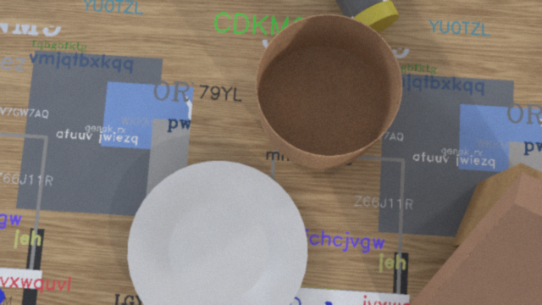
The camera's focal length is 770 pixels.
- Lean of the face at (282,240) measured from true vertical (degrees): 70
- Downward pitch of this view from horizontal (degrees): 80
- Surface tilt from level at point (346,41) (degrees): 88
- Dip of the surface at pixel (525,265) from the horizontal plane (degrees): 63
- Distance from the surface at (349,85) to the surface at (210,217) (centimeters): 18.4
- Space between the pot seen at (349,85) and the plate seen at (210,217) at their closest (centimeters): 2.5
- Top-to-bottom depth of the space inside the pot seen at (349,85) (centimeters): 8.1
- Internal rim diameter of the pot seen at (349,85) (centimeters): 12.4
